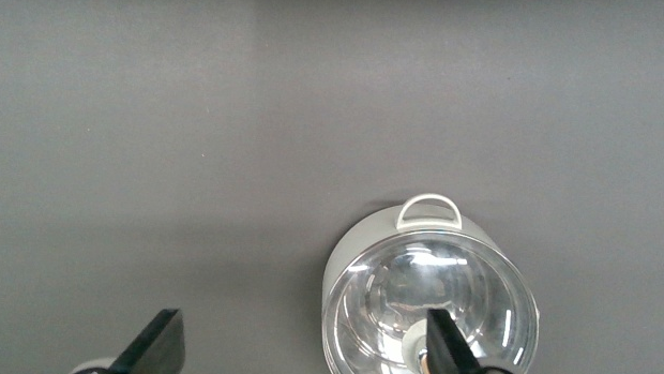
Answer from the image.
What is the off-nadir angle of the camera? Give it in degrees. 10 degrees
